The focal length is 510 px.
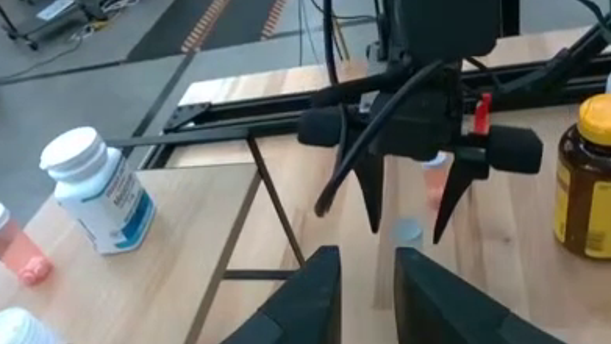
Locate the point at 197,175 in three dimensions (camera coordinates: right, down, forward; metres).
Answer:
(-0.088, 0.003, 0.420)

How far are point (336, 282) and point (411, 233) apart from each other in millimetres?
412

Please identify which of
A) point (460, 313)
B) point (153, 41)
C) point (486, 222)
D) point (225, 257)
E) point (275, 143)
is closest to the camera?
point (460, 313)

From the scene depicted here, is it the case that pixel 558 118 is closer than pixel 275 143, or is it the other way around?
pixel 558 118

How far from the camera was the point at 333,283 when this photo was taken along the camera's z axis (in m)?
0.085

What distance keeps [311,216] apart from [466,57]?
0.981 feet

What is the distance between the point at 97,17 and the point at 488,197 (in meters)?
4.076

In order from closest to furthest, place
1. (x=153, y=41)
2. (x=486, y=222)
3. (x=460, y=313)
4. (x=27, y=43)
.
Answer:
(x=460, y=313), (x=486, y=222), (x=153, y=41), (x=27, y=43)

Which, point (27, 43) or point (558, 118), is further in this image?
point (27, 43)

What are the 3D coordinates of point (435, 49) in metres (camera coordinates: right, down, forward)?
(0.078, -0.074, 0.303)

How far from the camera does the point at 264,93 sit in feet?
2.595

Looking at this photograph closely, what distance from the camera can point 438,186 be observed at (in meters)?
0.509

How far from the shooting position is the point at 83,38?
3.875m

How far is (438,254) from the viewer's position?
0.476 m

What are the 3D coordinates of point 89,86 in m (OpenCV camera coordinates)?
(-1.332, -0.526, 3.174)

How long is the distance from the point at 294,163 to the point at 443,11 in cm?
36.6

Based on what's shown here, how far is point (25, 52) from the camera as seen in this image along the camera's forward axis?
13.081 feet

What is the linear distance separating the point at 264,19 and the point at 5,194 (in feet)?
5.805

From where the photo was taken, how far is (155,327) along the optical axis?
311 mm

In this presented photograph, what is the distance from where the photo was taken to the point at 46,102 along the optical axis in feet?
10.393

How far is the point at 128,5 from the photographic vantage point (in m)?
4.161

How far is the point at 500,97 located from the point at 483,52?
32.6 centimetres

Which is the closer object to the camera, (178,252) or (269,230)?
(178,252)
